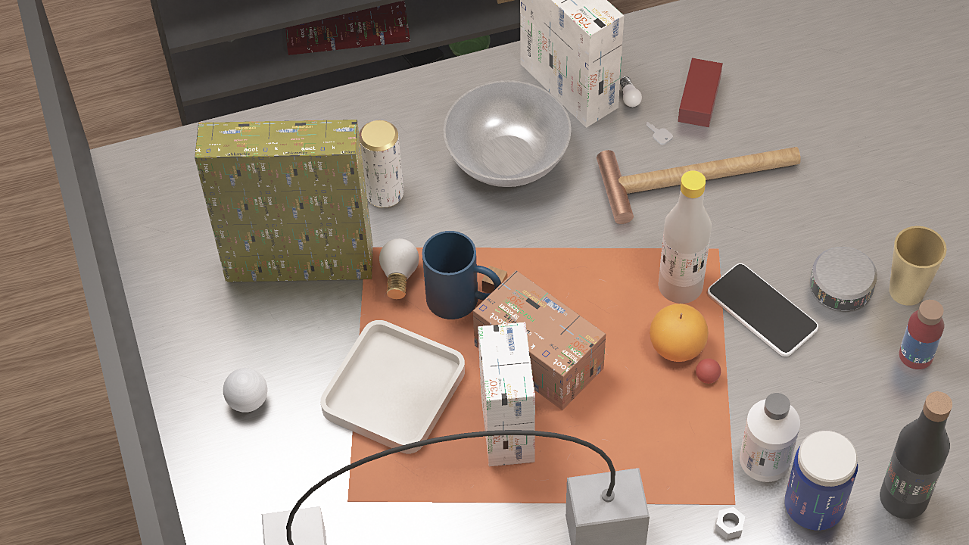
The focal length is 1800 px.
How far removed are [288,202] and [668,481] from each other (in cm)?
59.5

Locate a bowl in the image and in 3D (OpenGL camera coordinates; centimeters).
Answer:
(507, 132), at (3.3, 19.9, -256.2)

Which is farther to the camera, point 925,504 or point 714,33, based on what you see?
point 714,33

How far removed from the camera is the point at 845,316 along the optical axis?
2.380 metres

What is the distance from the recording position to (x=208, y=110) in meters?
3.617

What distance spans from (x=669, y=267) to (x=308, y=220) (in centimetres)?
47.2

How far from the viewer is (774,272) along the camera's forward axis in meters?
2.422

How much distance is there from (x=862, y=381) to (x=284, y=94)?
1.663 m

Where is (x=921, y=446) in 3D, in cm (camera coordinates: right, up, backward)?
(50.6, -20.2, -208.4)

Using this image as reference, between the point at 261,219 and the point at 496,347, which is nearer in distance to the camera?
the point at 496,347

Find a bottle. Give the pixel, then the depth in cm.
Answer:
[917,459], 209.6 cm

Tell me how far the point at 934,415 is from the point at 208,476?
89.1 centimetres

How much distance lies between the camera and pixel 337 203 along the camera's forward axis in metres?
2.285

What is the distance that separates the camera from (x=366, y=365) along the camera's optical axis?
2.349m

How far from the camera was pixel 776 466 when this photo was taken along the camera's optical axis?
7.258ft

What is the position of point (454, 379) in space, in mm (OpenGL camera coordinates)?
(-38, -138, -2312)

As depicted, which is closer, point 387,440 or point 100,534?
point 387,440

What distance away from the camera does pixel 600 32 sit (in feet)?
7.941

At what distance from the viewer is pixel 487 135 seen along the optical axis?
8.394 ft
